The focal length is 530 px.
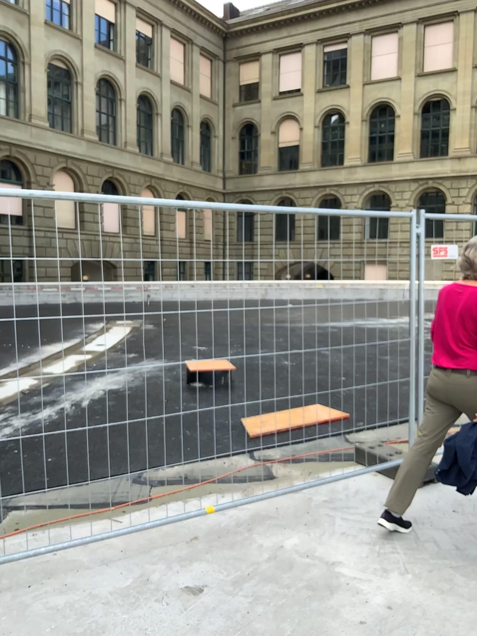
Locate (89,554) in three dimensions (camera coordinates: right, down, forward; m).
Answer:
(-0.83, 1.32, 2.95)

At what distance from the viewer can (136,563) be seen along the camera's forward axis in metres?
2.85

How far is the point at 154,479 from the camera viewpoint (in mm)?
3934

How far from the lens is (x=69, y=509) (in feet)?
11.6

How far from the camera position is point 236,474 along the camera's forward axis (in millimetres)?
4074

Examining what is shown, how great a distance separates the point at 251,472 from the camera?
4.12 m

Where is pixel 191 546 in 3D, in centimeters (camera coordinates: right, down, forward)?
(-27, 130, 302)

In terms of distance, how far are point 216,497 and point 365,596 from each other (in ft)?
4.50

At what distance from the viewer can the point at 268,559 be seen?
9.49ft

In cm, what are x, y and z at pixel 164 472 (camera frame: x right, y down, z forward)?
(-57, 118, 404)

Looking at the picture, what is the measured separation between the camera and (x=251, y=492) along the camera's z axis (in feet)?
12.4

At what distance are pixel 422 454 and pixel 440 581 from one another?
0.66m

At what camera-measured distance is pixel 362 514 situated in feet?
11.2

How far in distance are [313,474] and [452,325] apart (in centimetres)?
166

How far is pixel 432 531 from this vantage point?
124 inches
